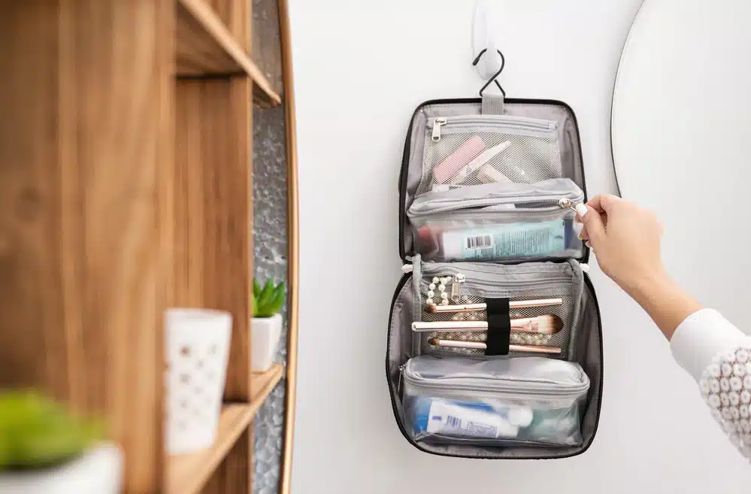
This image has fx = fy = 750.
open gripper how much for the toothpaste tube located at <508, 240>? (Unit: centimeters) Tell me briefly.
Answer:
Maybe 3.8 centimeters.
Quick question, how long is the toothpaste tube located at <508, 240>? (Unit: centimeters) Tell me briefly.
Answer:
I'd put the toothpaste tube located at <508, 240> at 15.4 centimeters.
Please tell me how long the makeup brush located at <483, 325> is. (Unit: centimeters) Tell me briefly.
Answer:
Around 17.6 centimeters, longest side.
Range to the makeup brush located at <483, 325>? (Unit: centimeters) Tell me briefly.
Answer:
The camera is 86.0 centimeters from the makeup brush located at <483, 325>.
